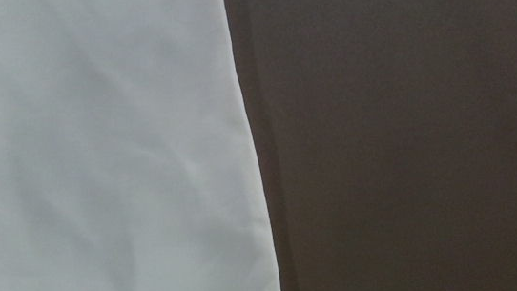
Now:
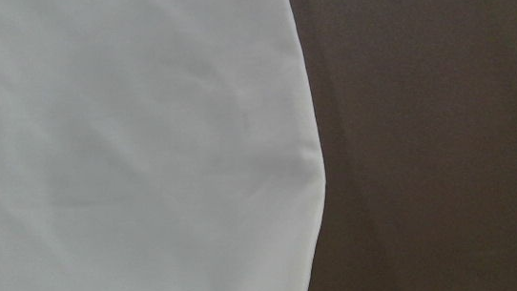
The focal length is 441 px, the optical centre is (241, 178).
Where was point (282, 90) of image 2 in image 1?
[231, 165]
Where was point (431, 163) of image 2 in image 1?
[374, 240]
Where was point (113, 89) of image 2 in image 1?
[66, 160]
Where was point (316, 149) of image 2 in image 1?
[265, 225]
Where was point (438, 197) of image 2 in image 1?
[380, 273]
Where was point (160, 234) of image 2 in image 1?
out of view
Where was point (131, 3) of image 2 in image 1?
[83, 75]
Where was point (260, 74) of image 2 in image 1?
[210, 150]
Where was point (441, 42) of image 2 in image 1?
[383, 121]
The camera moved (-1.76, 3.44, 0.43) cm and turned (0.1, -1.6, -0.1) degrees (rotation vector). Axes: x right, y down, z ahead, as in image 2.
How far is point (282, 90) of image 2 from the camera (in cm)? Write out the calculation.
Match in image 1: (231, 165)
Lens distortion: small
With the camera's turn undone = (231, 165) rotated by (-0.1, 1.6, 0.1) degrees = (243, 166)
Parallax in y = 166 − 90 = 76 px
Pixels from centre = 166 − 178 = -12 px
Depth = (focal length × move down − pixels from centre × move ahead) / parallax = (441 × 3.44 − (-12) × 0.43) / 76 = (1517.04 − (-5.16)) / 76 = 1522.2 / 76 = 20.0 cm
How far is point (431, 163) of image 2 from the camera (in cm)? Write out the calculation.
Match in image 1: (374, 240)
Lens distortion: small
With the camera's turn undone = (374, 240) rotated by (-0.1, 1.6, 0.1) degrees = (387, 242)
Parallax in y = 242 − 163 = 79 px
Pixels from centre = 242 − 178 = 64 px
Depth = (focal length × move down − pixels from centre × move ahead) / parallax = (441 × 3.44 − 64 × 0.43) / 79 = (1517.04 − 27.52) / 79 = 1489.52 / 79 = 18.9 cm
